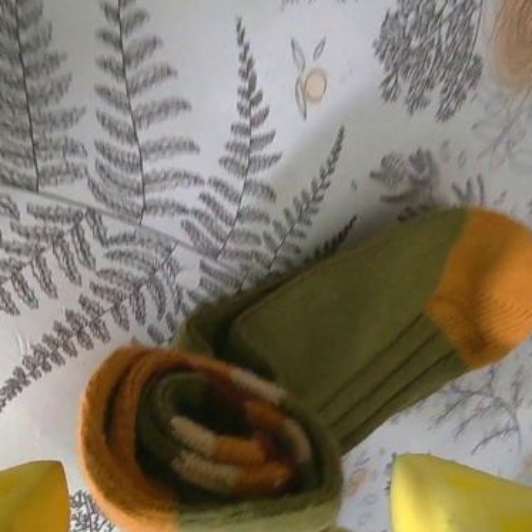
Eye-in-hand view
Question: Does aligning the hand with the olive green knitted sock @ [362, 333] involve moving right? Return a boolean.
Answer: true

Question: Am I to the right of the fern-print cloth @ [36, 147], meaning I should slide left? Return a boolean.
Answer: true

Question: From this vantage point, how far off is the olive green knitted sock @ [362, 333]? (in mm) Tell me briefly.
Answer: 172 mm, roughly.

